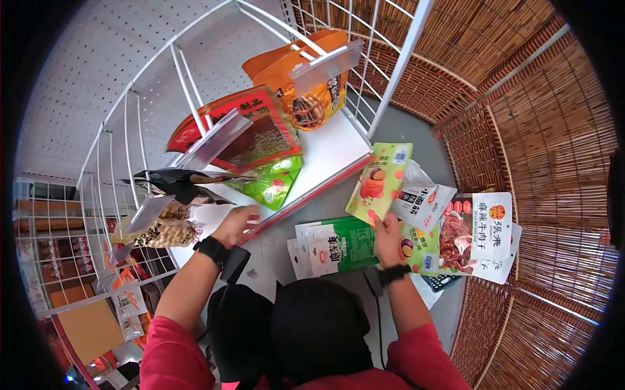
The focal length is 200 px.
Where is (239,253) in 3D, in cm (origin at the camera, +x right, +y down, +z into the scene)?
(-13.7, 9.3, 31.9)

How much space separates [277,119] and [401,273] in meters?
0.379

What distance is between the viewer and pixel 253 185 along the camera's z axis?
1.568 feet

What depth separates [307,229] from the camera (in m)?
0.599

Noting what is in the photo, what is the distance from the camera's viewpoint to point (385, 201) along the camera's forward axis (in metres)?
0.464

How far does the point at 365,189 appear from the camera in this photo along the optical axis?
51.8cm

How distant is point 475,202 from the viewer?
1.316ft

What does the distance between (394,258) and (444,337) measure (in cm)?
61.5

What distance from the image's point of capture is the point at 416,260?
486mm

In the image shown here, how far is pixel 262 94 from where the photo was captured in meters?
0.198

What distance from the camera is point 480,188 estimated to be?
1.461 feet

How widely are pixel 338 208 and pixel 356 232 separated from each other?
0.352 feet

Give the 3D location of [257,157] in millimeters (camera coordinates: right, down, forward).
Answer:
(-125, -89, 389)

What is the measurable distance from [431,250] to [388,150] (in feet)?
0.970

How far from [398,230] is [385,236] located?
0.125ft

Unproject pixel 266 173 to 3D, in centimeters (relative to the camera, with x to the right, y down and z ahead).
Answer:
(-12.8, -6.5, 47.0)

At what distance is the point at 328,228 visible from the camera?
602 millimetres

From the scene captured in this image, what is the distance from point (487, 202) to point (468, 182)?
14.2 centimetres
